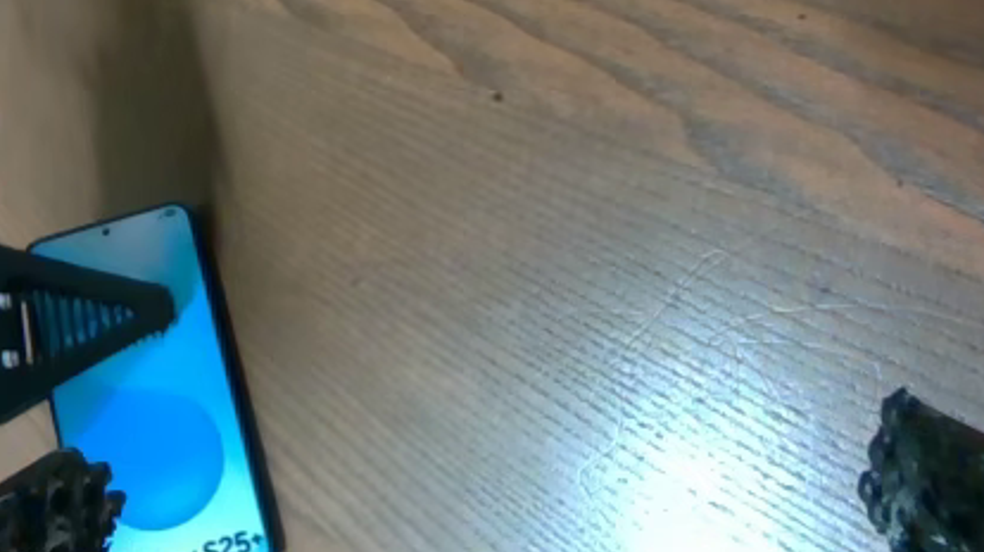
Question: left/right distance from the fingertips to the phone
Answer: 0.123 m left, more or less.

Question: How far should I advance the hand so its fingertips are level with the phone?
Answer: 0.176 m or so.

